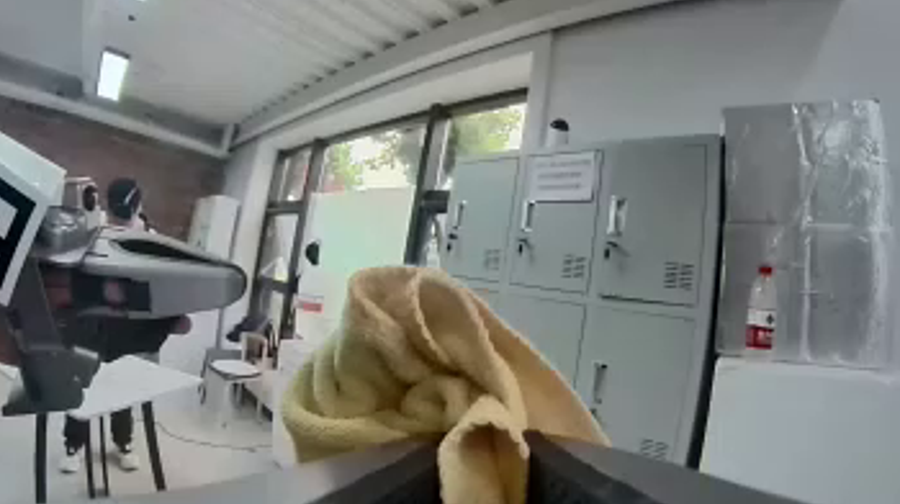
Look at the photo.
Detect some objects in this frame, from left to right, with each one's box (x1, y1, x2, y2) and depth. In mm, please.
- grey metal locker: [442, 154, 519, 280]; 1363 mm
- grey metal locker: [491, 293, 586, 386]; 1106 mm
- grey metal locker: [509, 152, 602, 293]; 1164 mm
- grey metal locker: [576, 303, 702, 460]; 946 mm
- grey metal locker: [594, 141, 707, 306]; 978 mm
- clear plastic-wrapped stack: [717, 100, 892, 368]; 831 mm
- red-capped plastic bottle: [746, 265, 777, 352]; 815 mm

